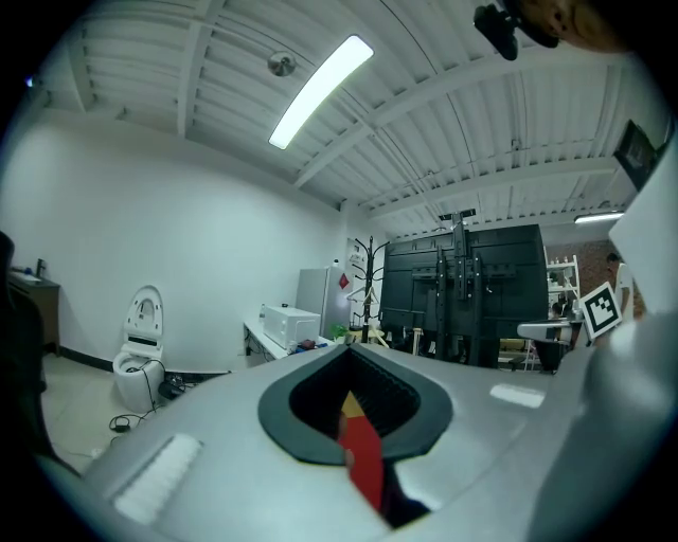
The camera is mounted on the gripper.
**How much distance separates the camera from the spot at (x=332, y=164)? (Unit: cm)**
Approximately 190.7 centimeters.

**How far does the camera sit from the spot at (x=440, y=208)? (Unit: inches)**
That's 99.8 inches.

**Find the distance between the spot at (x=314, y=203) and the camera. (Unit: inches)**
Looks like 92.7 inches.

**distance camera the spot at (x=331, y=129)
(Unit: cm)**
Roughly 138.6 centimeters from the viewpoint.

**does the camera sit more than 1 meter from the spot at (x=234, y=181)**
yes

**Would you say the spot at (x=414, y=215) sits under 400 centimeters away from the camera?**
yes

